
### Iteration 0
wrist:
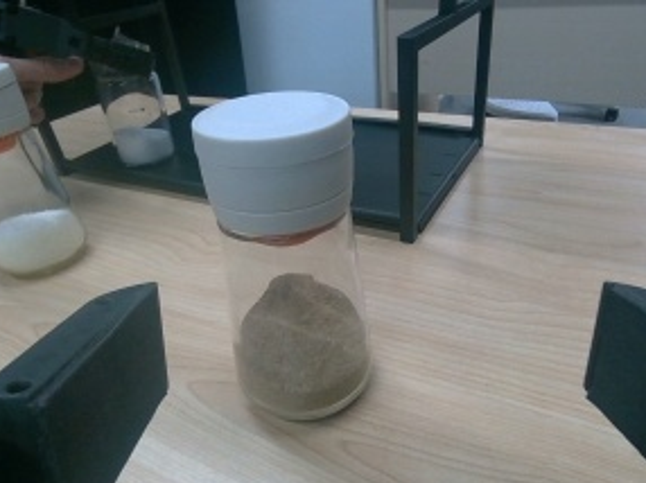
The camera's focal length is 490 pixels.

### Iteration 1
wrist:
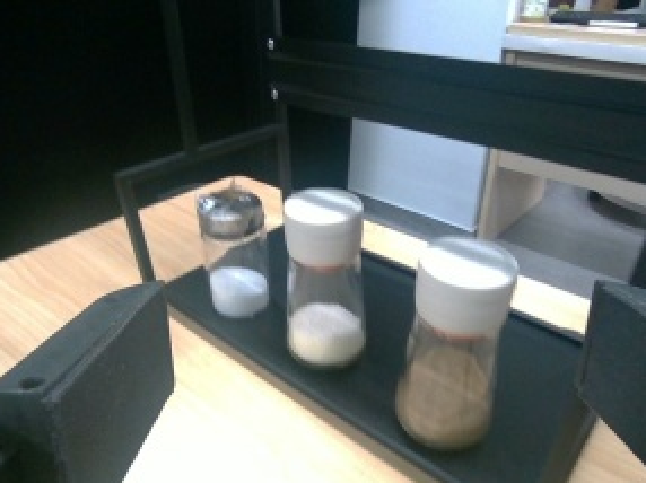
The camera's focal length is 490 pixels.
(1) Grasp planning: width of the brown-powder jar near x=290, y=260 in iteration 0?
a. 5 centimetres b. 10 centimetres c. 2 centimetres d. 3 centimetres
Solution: a
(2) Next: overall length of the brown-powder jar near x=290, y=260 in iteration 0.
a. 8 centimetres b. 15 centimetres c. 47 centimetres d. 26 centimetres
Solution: b
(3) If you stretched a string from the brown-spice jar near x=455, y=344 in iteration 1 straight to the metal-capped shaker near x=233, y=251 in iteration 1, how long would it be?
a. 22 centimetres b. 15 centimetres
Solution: a
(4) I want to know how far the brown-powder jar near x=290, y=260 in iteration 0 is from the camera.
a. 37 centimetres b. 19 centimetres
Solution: b
